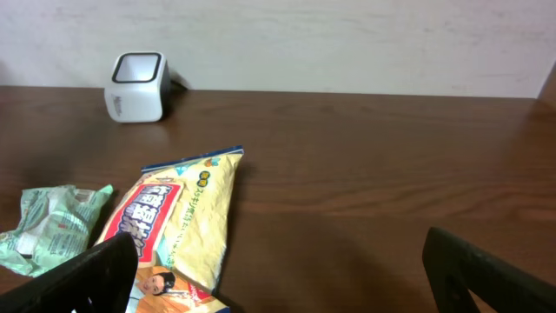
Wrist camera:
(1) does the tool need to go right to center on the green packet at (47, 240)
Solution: no
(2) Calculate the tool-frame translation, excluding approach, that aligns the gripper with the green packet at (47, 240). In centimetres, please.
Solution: It's 18.6cm left and 8.6cm down in the gripper's frame.
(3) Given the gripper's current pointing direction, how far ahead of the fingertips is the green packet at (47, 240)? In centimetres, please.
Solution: The green packet at (47, 240): 10.4cm.
